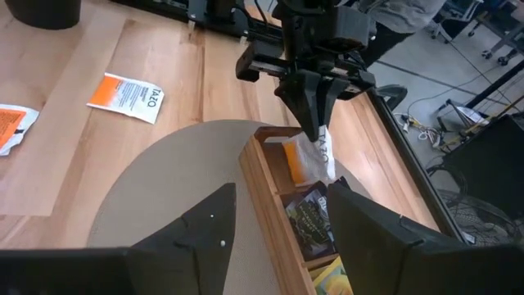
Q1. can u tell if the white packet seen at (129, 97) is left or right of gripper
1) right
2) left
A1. 2) left

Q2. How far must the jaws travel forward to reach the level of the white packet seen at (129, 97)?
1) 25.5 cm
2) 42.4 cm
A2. 1) 25.5 cm

